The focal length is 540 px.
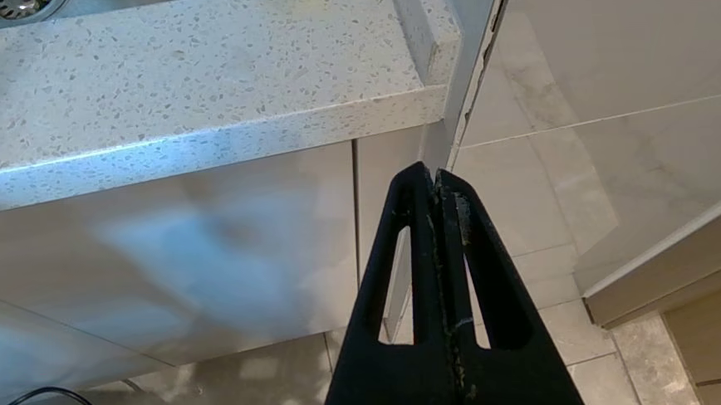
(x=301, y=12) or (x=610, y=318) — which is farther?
(x=610, y=318)

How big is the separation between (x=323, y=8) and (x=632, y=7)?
169 millimetres

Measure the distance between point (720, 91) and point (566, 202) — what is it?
167 mm

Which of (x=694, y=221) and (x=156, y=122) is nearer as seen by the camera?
(x=156, y=122)

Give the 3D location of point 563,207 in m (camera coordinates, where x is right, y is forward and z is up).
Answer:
(0.190, 0.494, -0.005)

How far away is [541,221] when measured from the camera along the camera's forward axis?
520mm

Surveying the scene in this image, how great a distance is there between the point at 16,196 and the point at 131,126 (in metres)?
0.076

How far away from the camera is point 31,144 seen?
0.286 m

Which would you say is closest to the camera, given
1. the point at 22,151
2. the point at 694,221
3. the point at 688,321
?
the point at 22,151

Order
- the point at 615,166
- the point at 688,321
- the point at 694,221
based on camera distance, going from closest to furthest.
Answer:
the point at 615,166 < the point at 694,221 < the point at 688,321

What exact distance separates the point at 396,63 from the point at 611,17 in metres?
0.114

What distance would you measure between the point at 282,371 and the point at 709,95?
0.827m

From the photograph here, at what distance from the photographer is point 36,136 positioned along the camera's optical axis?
11.35 inches

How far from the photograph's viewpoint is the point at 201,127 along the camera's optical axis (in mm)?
290

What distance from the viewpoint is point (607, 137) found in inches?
14.42

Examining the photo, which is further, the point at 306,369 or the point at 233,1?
the point at 306,369

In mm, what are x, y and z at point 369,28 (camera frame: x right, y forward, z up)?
(5, 314, 101)

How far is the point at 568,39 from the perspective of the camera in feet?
0.828

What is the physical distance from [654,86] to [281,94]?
8.61 inches

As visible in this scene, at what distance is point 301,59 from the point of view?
0.307 m

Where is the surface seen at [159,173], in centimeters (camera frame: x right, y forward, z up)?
(-11.4, 31.1, 1.6)

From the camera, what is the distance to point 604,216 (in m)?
0.545

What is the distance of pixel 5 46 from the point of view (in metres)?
0.314
